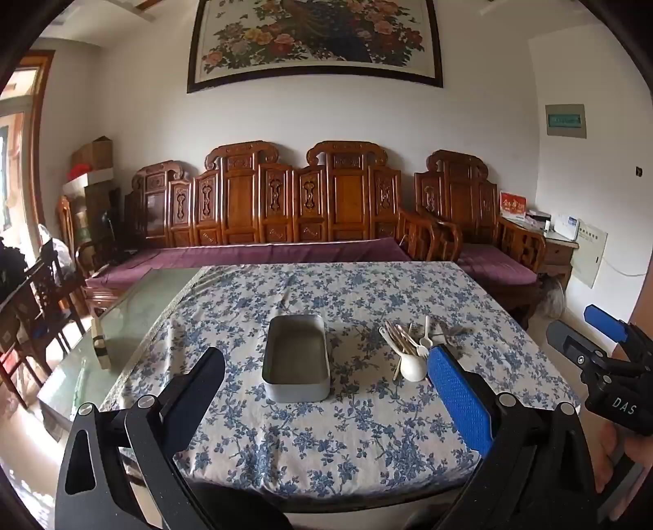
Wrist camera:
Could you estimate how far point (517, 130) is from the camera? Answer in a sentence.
Relative to the camera, point (517, 130) sits at a depth of 1.33 m.
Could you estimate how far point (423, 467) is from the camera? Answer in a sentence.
Relative to the camera, point (423, 467) sits at a depth of 0.28 m.
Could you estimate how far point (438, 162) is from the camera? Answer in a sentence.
Relative to the camera, point (438, 162) sits at a depth of 1.47 m.
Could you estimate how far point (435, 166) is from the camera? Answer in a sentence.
Relative to the camera, point (435, 166) sits at a depth of 1.48 m.
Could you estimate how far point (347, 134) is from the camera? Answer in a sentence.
Relative to the camera, point (347, 134) sits at a depth of 1.44 m.
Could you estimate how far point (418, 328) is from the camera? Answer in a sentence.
Relative to the camera, point (418, 328) sits at a depth of 0.61 m.
